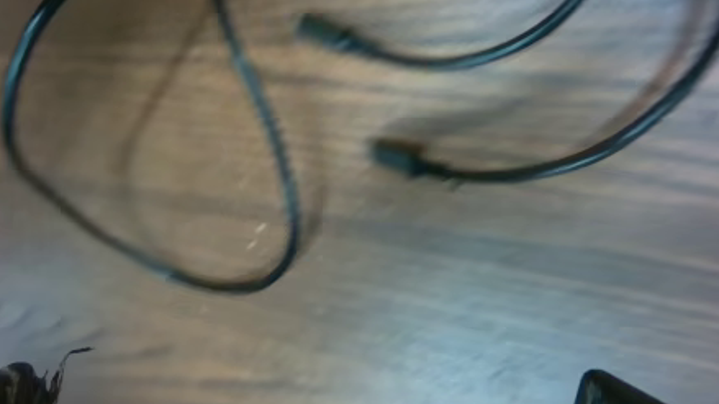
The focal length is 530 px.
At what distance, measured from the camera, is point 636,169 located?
196 mm

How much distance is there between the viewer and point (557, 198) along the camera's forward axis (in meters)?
0.207

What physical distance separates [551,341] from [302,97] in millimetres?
145

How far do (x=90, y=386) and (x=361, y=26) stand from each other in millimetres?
277

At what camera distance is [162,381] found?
30.0 centimetres

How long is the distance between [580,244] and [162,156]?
196 millimetres

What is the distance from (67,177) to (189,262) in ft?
0.297

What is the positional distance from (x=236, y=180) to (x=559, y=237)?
0.472 ft

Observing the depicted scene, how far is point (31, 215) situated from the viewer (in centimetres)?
30.8

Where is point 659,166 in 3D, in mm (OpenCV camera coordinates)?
(104, -13, 193)

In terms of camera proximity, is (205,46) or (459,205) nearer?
(459,205)

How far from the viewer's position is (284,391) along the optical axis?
0.891ft

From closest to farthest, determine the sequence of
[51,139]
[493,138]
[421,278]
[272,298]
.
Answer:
1. [493,138]
2. [421,278]
3. [272,298]
4. [51,139]

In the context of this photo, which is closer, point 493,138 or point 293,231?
point 493,138

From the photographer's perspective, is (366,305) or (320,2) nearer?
(320,2)

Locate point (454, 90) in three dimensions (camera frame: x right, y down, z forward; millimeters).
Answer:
(36, -43, 210)

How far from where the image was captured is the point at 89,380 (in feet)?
1.059

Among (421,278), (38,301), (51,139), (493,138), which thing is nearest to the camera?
(493,138)

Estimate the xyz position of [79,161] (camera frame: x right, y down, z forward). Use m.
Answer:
(-0.156, -0.023, 0.284)

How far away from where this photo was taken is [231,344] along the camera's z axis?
276 mm

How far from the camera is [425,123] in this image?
8.52 inches

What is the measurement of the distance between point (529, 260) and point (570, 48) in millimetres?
81

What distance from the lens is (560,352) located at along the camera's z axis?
0.219 meters
